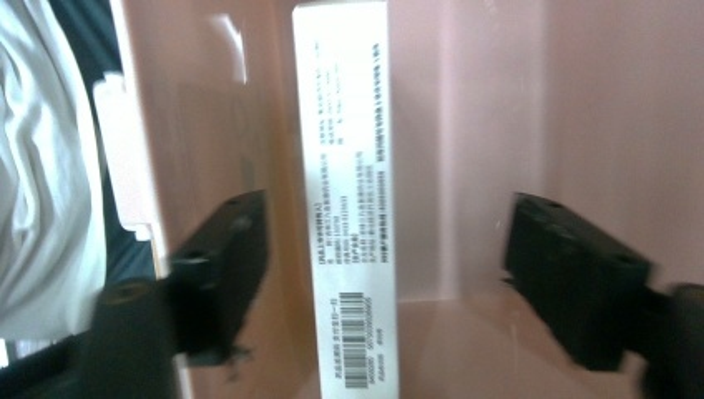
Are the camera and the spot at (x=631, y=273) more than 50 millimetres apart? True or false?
true
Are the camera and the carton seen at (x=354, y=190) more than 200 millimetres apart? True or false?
false
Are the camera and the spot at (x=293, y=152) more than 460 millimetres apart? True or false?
false
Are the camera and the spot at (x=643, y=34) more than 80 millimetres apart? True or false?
true
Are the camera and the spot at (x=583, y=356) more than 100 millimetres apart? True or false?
false
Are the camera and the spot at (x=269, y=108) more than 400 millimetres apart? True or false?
false
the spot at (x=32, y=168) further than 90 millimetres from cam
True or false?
true
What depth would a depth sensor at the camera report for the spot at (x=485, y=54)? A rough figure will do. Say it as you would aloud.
one hundred eighty-eight millimetres
